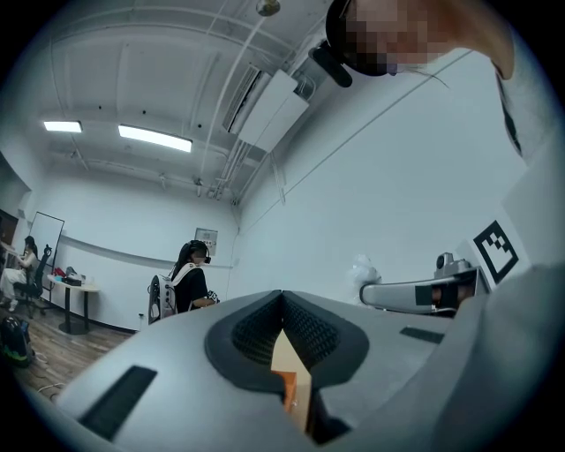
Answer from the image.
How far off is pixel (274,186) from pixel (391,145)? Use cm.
154
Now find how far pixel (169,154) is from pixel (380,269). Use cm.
340
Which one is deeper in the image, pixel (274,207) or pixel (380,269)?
pixel (274,207)
